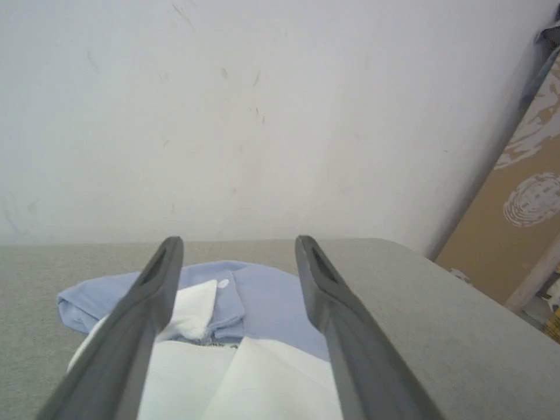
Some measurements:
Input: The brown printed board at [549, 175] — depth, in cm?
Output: 87 centimeters
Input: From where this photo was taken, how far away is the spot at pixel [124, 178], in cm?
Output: 48 centimeters
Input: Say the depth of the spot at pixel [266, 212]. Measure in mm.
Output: 685 millimeters
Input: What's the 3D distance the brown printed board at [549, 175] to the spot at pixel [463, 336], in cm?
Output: 77 centimeters
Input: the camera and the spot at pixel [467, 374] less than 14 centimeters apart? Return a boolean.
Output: false
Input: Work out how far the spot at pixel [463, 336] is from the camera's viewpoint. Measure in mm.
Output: 387 millimeters
